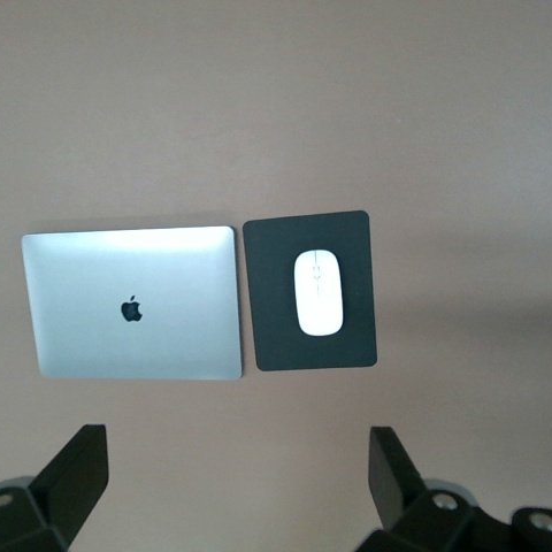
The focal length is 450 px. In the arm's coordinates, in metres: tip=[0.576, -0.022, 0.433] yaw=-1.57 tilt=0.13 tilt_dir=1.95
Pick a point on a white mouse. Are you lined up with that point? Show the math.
White mouse: pixel (316, 275)
Where the gripper would land: (298, 284)
Error right in the image ≈ 0.023 m
Error up in the image ≈ 0.012 m
Image right, in the arm's axes = (cos(yaw), sin(yaw)) = (cos(-1.57), sin(-1.57)) = (0.001, -1.000)
Image up, in the arm's axes = (-sin(yaw), cos(yaw)) = (1.000, 0.001)
Move = error right * image right + error up * image up = 0.023 * (0.001, -1.000) + 0.012 * (1.000, 0.001) = (0.012, -0.023) m
Goal = tip + move = (0.576, -0.022) + (0.012, -0.023) = (0.588, -0.045) m
Length of the move = sqrt(0.012^2 + (-0.023)^2) = 0.026 m
Lined up (within 0.02 m)? 0.026 >= 0.02, so no
